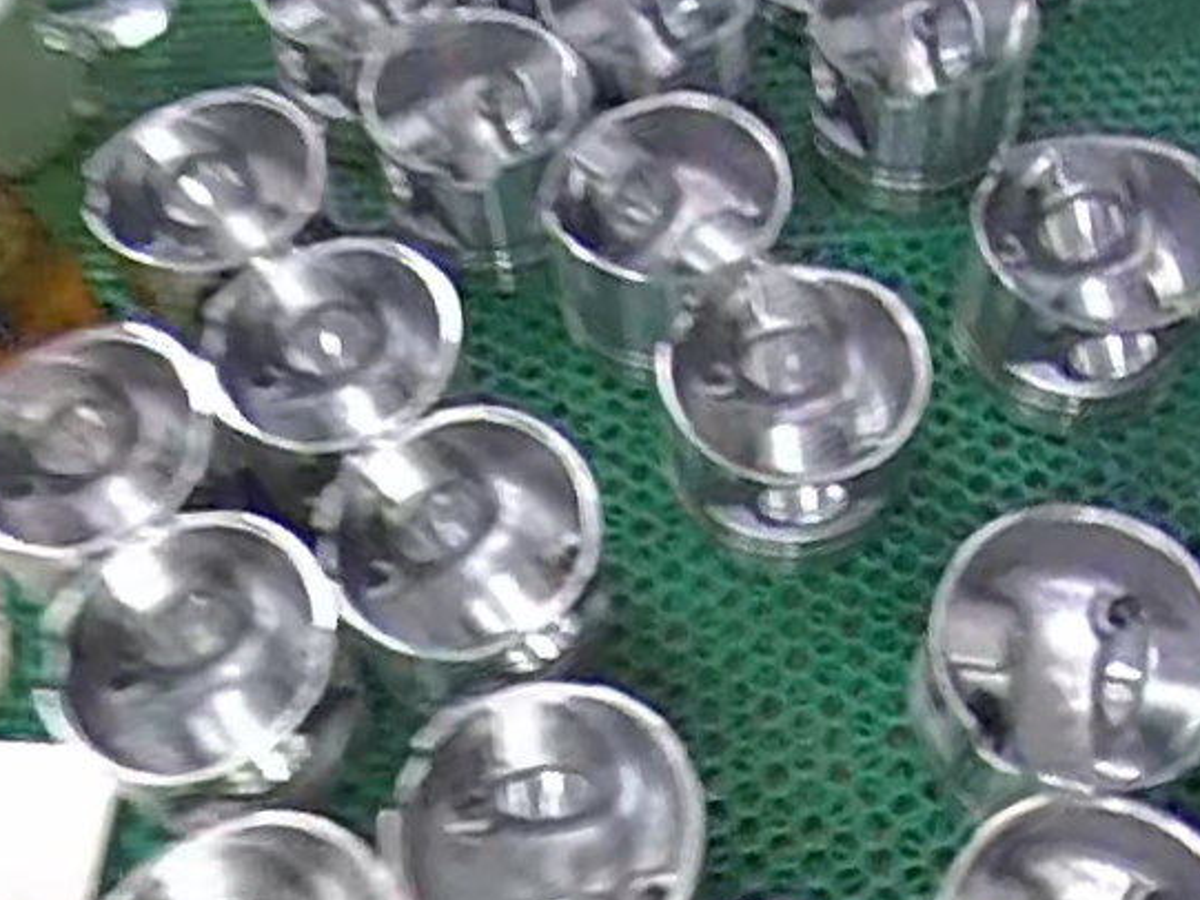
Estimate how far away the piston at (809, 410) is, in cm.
51.4
